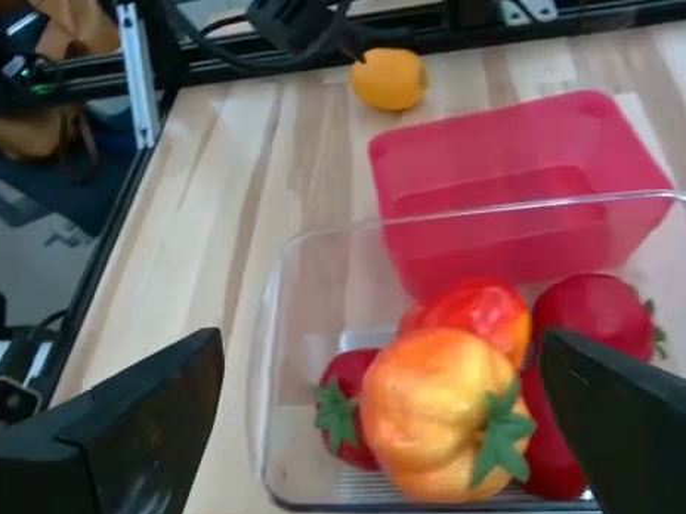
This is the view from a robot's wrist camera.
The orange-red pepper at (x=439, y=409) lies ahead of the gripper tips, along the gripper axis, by 7 centimetres.
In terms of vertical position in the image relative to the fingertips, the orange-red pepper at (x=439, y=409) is further down.
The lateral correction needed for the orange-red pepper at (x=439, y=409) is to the right.
